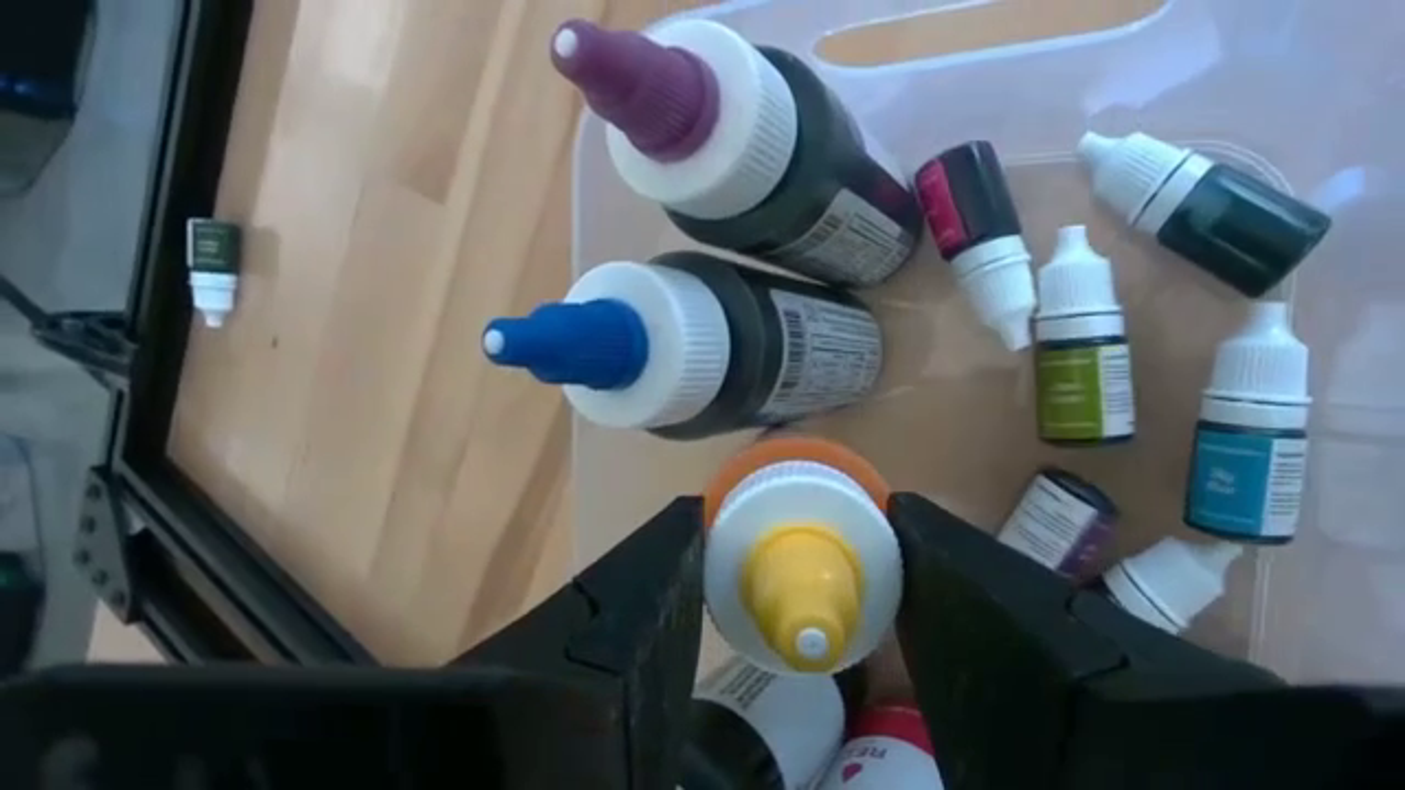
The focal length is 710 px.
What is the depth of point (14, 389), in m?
2.44
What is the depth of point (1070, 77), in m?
0.17
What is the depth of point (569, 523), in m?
0.25
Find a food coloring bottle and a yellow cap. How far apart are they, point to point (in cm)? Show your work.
Food coloring bottle: pixel (738, 143), depth ≈ 10.4 cm
Yellow cap: pixel (802, 573), depth ≈ 8.3 cm
Offset across the image ≈ 5.8 cm
Depth offset = 10.4 - 8.3 = 2.1 cm
Straight-line distance = sqrt(offset across the image^2 + depth offset^2) = sqrt(5.8^2 + 2.1^2) = 6.2 cm
